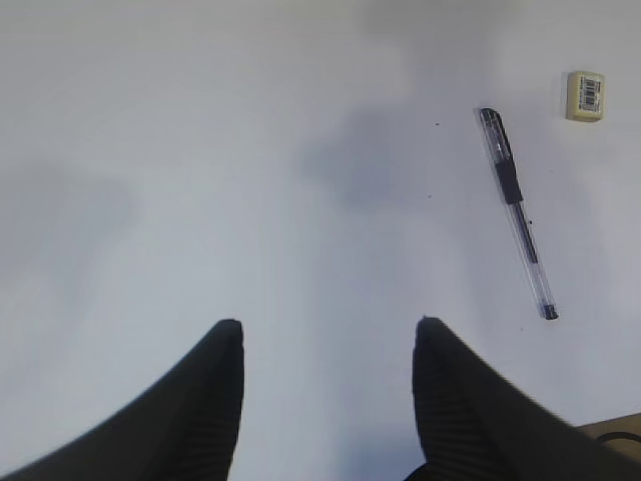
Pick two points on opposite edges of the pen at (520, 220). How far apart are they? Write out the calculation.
True size ≈ 15.1 cm
Opposite edges: (488, 108), (549, 319)
Size in the image = √((549 − 488)² + (319 − 108)²) = 220 px
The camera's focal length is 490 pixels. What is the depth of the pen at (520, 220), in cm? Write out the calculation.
Depth = focal length × true size ÷ size in the image = 490 × 15.1 ÷ 220 = 33.6 cm
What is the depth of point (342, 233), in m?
0.327
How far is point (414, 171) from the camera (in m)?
0.338
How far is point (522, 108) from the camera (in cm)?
35.3
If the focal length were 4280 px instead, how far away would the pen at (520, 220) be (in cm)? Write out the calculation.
Depth = focal length × true size ÷ size in the image = 4280 × 15.1 ÷ 220 = 293.8 cm
